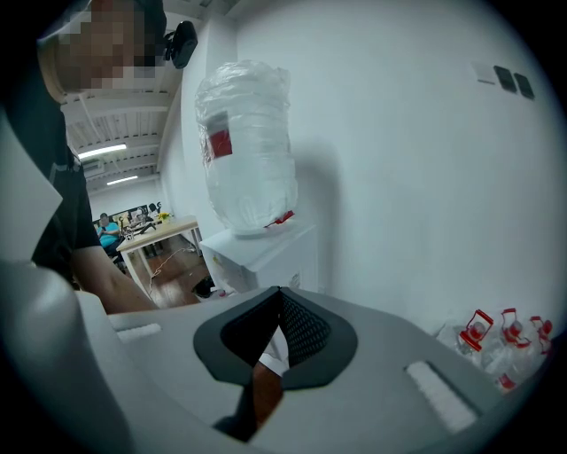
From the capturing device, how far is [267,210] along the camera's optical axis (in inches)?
12.09

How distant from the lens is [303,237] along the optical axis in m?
0.357

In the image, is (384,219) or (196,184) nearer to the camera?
(384,219)

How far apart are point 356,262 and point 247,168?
1.736 ft

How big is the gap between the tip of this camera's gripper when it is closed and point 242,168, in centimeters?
24.2

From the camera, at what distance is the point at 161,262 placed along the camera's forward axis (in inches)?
80.52

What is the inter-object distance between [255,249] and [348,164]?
1.363 ft

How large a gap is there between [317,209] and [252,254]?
363 millimetres

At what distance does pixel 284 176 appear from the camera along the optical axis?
299mm

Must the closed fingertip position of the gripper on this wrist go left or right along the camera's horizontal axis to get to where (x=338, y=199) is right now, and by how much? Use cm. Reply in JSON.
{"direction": "right", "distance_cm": 21.6}

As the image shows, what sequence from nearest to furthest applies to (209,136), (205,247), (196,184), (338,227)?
(209,136) → (205,247) → (338,227) → (196,184)

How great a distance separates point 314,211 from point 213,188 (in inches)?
15.74

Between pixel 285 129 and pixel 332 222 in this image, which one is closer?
pixel 285 129

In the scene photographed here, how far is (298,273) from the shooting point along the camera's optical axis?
0.358 meters

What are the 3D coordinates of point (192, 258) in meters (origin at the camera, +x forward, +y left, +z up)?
(2.058, 1.602, -0.610)

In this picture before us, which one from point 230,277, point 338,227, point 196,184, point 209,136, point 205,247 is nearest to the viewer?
point 209,136

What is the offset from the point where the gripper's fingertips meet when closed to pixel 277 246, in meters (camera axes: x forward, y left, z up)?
(0.200, 0.007, 0.002)

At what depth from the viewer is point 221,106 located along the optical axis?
0.706 ft

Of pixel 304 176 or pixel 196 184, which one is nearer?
pixel 304 176

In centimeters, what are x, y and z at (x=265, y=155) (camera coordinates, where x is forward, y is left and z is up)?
(26.4, 3.9, 14.4)

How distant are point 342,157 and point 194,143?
0.868 m

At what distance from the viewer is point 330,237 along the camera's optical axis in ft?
1.813

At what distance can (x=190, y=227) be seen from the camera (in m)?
1.241

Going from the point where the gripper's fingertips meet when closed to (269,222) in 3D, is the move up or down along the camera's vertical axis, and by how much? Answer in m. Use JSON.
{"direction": "up", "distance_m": 0.057}

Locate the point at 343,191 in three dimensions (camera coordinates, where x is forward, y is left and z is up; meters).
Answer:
(0.463, -0.219, 0.121)

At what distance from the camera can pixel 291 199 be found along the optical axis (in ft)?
1.086

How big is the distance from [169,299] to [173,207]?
2546 mm
